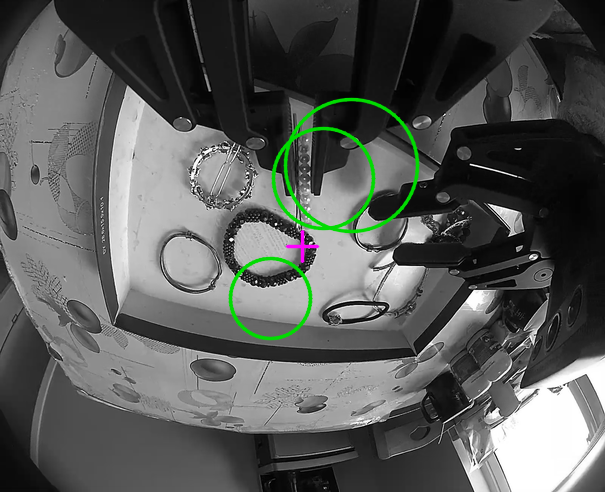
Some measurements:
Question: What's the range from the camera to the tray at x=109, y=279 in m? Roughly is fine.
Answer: ~0.11 m

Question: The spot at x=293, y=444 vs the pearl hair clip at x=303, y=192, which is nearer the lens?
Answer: the pearl hair clip at x=303, y=192

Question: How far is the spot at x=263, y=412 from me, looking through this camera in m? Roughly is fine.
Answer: ~0.32 m

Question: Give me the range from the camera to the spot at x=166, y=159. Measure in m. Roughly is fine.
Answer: ~0.11 m

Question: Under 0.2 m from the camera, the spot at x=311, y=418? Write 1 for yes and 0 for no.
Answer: 0

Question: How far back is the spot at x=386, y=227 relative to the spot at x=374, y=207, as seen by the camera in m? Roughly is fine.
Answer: ~0.03 m

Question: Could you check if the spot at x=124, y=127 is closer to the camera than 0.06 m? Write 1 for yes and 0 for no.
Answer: 0

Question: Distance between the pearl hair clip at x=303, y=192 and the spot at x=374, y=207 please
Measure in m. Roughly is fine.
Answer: ~0.04 m

